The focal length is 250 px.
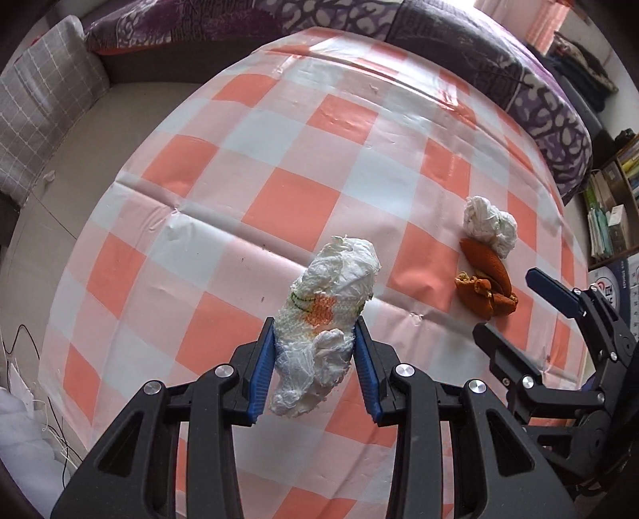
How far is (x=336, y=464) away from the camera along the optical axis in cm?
12.9

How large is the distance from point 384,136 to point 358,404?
0.734 ft

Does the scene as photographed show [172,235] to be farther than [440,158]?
No

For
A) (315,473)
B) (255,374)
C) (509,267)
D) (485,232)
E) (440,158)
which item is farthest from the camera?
(440,158)

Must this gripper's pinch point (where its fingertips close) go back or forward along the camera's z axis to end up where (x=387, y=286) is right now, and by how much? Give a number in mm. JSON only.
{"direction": "forward", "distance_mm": 35}

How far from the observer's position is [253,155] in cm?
18.4

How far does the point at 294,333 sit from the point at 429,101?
28.4 cm

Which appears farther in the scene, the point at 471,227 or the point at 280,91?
the point at 280,91

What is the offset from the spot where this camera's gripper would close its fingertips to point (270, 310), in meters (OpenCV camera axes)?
(-0.028, -0.005, 0.024)

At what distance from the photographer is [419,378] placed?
2.74 inches

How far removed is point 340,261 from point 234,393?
0.07 metres

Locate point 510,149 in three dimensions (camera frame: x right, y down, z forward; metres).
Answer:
(0.255, -0.149, 0.218)

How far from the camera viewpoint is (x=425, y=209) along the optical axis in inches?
7.31

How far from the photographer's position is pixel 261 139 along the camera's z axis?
188mm

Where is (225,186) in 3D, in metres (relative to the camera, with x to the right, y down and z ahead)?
(-0.069, -0.060, 0.174)

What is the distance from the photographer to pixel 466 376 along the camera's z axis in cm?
15.2

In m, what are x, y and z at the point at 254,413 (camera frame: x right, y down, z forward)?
(-0.018, 0.045, 0.063)

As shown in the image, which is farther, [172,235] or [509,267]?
[509,267]

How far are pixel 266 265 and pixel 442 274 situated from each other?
0.433 feet

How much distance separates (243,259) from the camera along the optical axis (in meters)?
0.16

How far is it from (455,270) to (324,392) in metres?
0.14

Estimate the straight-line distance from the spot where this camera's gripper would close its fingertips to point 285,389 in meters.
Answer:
0.04

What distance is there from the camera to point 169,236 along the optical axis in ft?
0.52

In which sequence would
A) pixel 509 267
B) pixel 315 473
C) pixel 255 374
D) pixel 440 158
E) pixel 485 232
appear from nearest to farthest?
1. pixel 255 374
2. pixel 315 473
3. pixel 485 232
4. pixel 509 267
5. pixel 440 158

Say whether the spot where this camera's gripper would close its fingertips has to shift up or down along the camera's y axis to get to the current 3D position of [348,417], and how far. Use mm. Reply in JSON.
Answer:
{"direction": "down", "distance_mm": 67}

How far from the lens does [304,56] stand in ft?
0.74

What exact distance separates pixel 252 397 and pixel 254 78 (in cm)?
28.8
